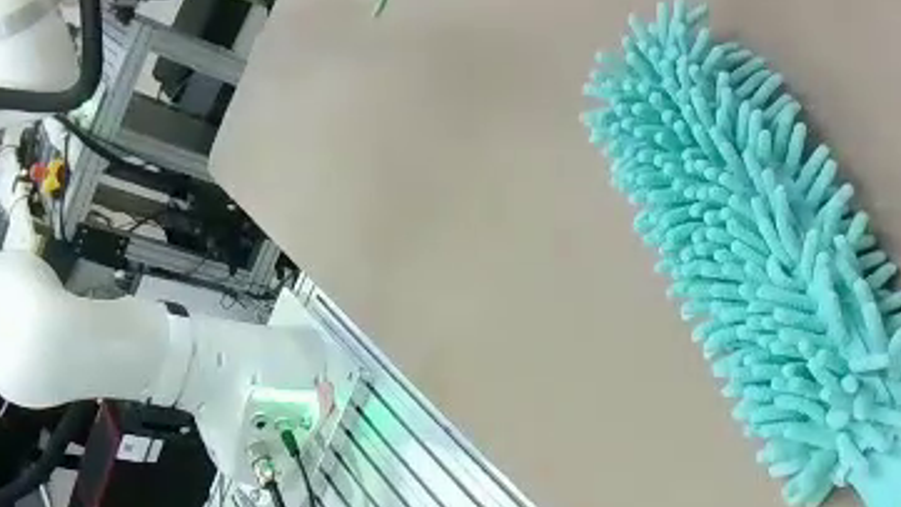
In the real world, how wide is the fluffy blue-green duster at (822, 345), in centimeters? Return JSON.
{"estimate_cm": 10.5}
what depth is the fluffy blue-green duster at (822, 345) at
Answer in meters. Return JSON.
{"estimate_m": 0.399}
